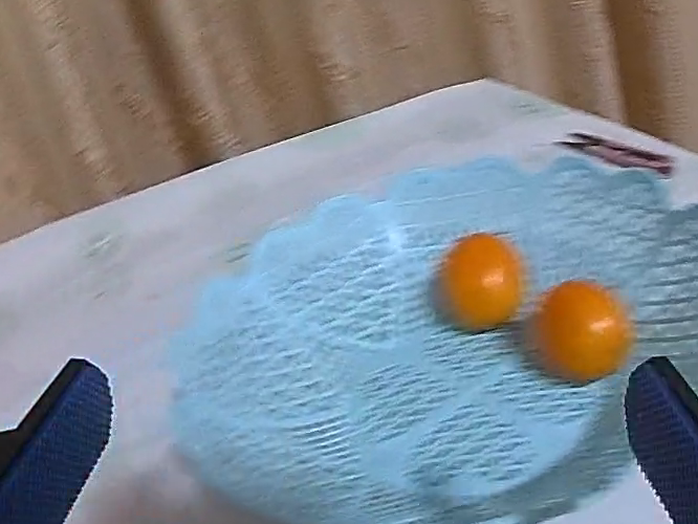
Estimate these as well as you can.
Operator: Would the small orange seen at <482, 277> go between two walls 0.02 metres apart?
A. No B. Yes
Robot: A.
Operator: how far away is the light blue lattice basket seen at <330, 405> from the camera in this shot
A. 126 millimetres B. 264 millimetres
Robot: B.
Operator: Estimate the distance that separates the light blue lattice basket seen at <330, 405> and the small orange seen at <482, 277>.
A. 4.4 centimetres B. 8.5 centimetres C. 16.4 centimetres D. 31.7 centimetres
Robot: B.
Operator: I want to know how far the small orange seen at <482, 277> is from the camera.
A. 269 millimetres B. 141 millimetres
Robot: A.
